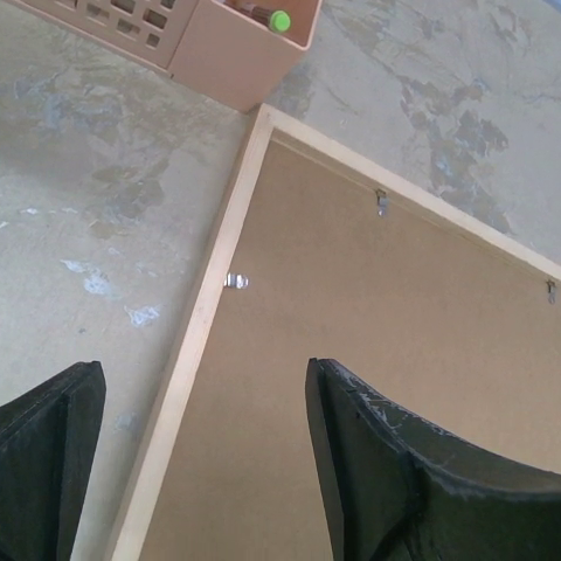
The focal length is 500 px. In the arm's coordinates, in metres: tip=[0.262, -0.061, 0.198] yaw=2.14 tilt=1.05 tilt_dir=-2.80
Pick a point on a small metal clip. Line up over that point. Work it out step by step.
Small metal clip: at (381, 193)
Spot straight below the gripper: (114, 372)
Offset right in the image ≈ 0.208 m
Offset up in the image ≈ 0.146 m
Image right, in the arm's axes = (cos(yaw), sin(yaw)) = (cos(2.14), sin(2.14)) = (-0.539, 0.842)
Image up, in the arm's axes = (-sin(yaw), cos(yaw)) = (-0.842, -0.539)
Move = offset right · image right + offset up · image up = 0.208 · (-0.539, 0.842) + 0.146 · (-0.842, -0.539) = (-0.235, 0.096) m
Target = tip + move = (0.262, -0.061) + (-0.235, 0.096) = (0.027, 0.035) m
Distance to move = √((-0.235)² + 0.096²) = 0.254 m
Lined up to begin with (within 0.02 m)? 0.254 ≥ 0.02, so no
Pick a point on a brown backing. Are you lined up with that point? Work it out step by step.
Brown backing: at (379, 292)
Spot straight below the gripper: (114, 372)
Offset right in the image ≈ 0.204 m
Offset up in the image ≈ 0.063 m
Image right, in the arm's axes = (cos(yaw), sin(yaw)) = (cos(2.14), sin(2.14)) = (-0.539, 0.842)
Image up, in the arm's axes = (-sin(yaw), cos(yaw)) = (-0.842, -0.539)
Move = offset right · image right + offset up · image up = 0.204 · (-0.539, 0.842) + 0.063 · (-0.842, -0.539) = (-0.163, 0.138) m
Target = tip + move = (0.262, -0.061) + (-0.163, 0.138) = (0.099, 0.077) m
Distance to move = √((-0.163)² + 0.138²) = 0.214 m
Lined up (within 0.02 m)? 0.214 ≥ 0.02, so no
